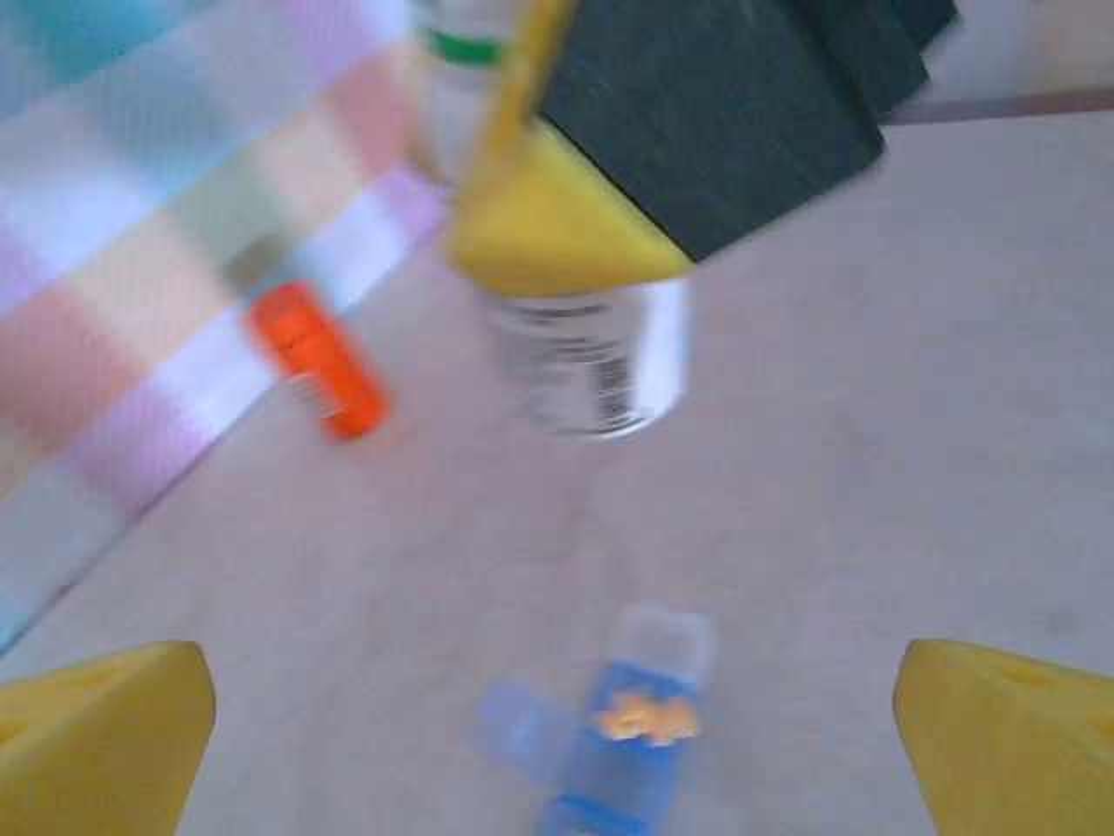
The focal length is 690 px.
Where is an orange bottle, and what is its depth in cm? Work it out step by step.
Location: (307, 343)
Opposite edges: (269, 291), (370, 427)
Size in pixels = sqrt((370 - 269)^2 + (427 - 291)^2) = 169 px
Real size ≈ 11.5 cm
Distance from the camera = focal length * real size / size in pixels = 690 * 11.5 / 169 = 47.0 cm
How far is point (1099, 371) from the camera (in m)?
0.334
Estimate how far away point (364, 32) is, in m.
0.615
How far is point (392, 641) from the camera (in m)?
0.363
